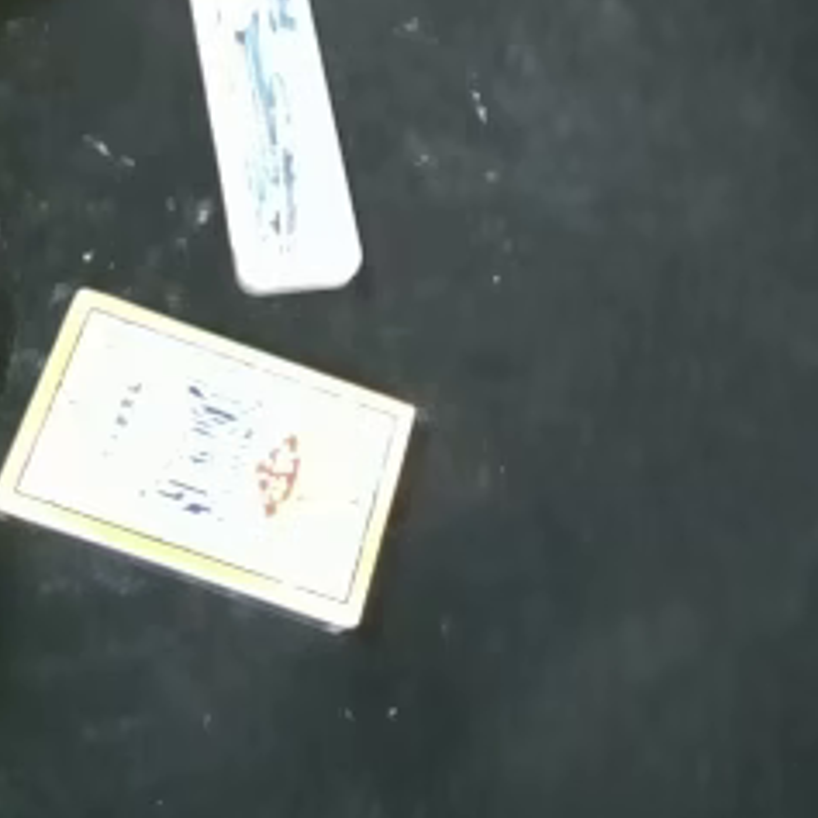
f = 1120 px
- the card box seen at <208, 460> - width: 6.0cm
